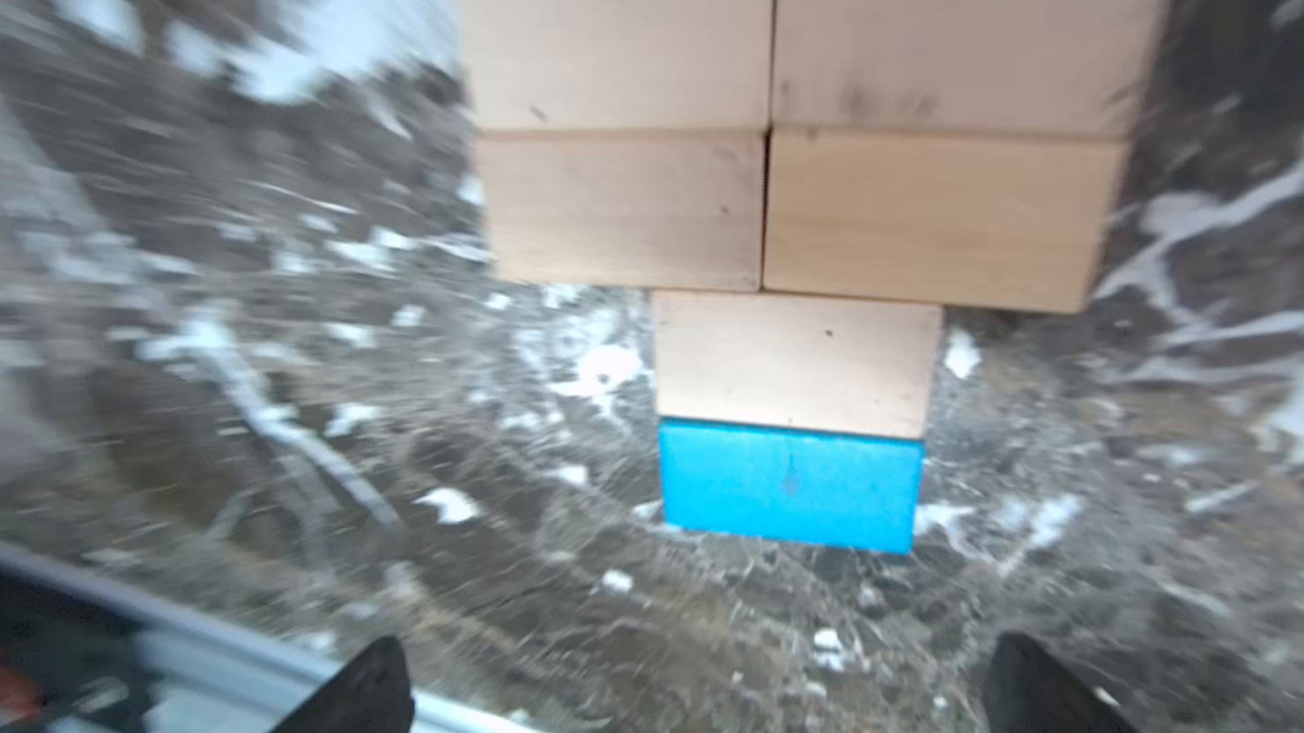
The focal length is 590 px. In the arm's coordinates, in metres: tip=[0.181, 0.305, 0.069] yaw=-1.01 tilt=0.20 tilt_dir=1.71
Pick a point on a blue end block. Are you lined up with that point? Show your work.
Blue end block: pixel (788, 485)
Going straight down, the gripper lands at: (741, 485)
Offset right in the picture ≈ 0.010 m
Offset up in the picture ≈ 0.002 m
Picture right, in the arm's axes = (cos(yaw), sin(yaw)) = (cos(-1.01), sin(-1.01)) = (0.532, -0.847)
Picture up, in the arm's axes = (-sin(yaw), cos(yaw)) = (0.847, 0.532)
Move = offset right * picture right + offset up * picture up = 0.010 * (0.532, -0.847) + 0.002 * (0.847, 0.532) = (0.007, -0.007) m
Goal = tip + move = (0.181, 0.305) + (0.007, -0.007) = (0.188, 0.298) m
Distance to move = sqrt(0.007^2 + (-0.007)^2) = 0.010 m
Lined up (within 0.02 m)? 0.010 < 0.02, so yes
